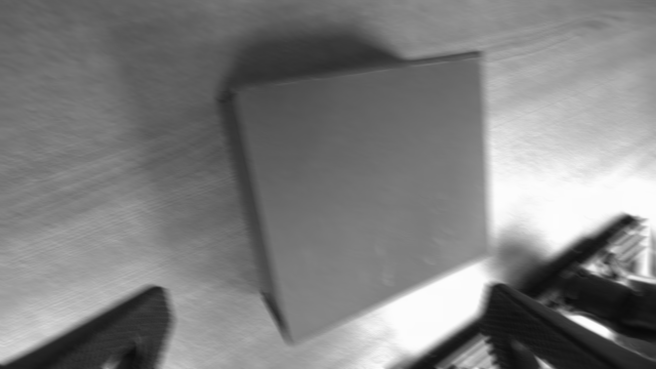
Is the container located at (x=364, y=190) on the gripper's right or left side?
Should be right.
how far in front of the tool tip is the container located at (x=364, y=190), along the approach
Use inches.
Around 5.6 in to go.
